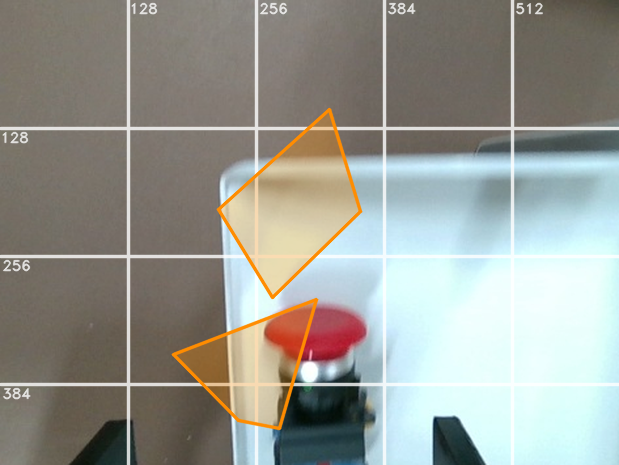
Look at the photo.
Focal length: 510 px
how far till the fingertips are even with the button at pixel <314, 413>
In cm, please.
2.6 cm

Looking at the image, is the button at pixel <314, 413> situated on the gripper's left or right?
right

